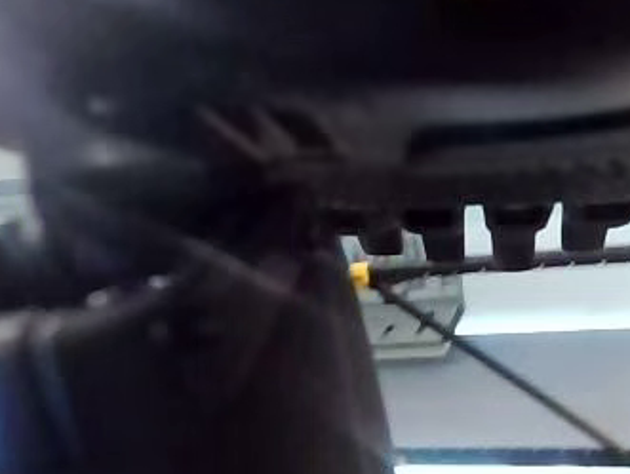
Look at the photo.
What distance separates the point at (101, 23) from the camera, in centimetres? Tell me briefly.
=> I'd say 5.3 centimeters.
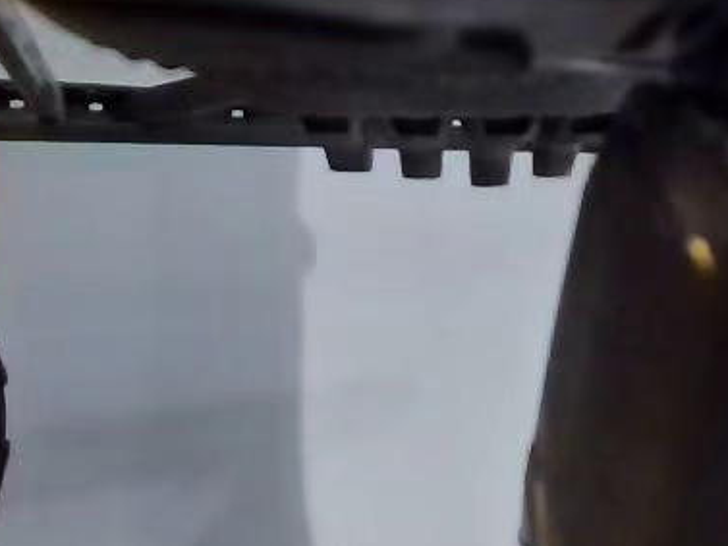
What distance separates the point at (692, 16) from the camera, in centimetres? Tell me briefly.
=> I'd say 4.4 centimeters.
